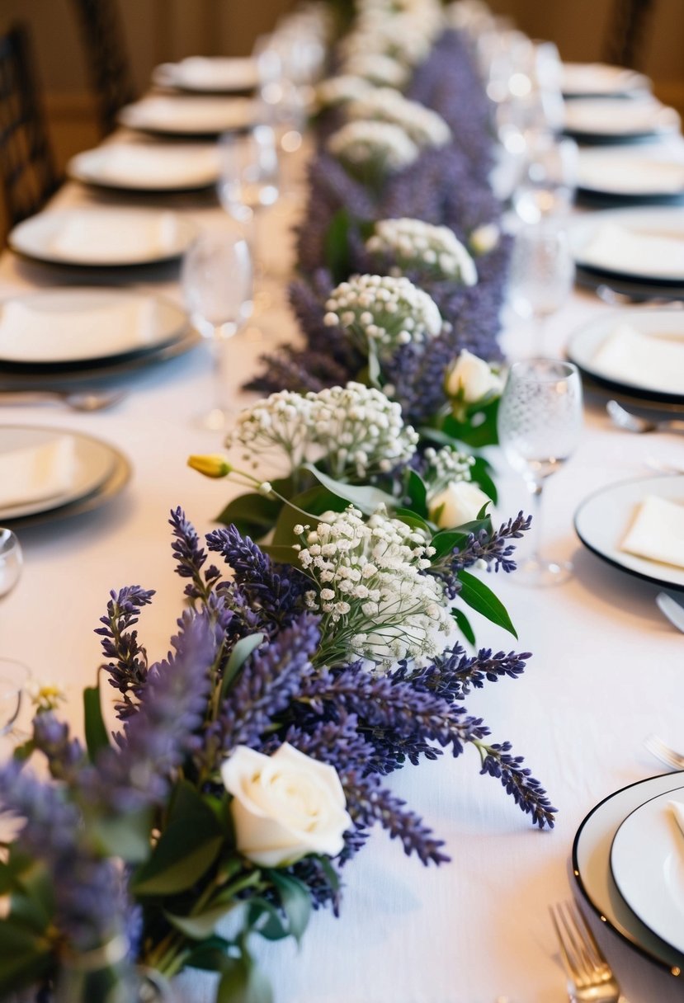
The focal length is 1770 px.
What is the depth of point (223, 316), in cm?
183.6
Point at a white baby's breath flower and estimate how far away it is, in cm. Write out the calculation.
Position in the image: (375, 588)
Edge pixels: (331, 514), (417, 658)
Size in the image = √((417 - 331)² + (658 - 514)²) = 168 px
Real size ≈ 12.9 cm
Depth = focal length · real size / size in the image = 1770 · 12.9 / 168 = 135.9 cm
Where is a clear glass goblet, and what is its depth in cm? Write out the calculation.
Position in the image: (540, 442)
Edge pixels: (538, 585), (542, 360)
Size in the image = √((542 - 538)² + (585 - 360)²) = 225 px
Real size ≈ 19.5 cm
Depth = focal length · real size / size in the image = 1770 · 19.5 / 225 = 153.4 cm
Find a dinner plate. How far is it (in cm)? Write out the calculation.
Position in the image: (102, 237)
Edge pixels: (8, 237), (196, 233)
Size in the image = √((196 - 8)² + (237 - 233)²) = 188 px
Real size ≈ 25.6 cm
Depth = focal length · real size / size in the image = 1770 · 25.6 / 188 = 241.0 cm
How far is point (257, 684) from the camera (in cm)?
119.5
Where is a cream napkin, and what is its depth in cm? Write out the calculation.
Position in the image: (115, 237)
Edge pixels: (51, 241), (176, 233)
Size in the image = √((176 - 51)² + (241 - 233)²) = 125 px
Real size ≈ 16.9 cm
Depth = focal length · real size / size in the image = 1770 · 16.9 / 125 = 239.3 cm
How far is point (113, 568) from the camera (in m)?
1.611
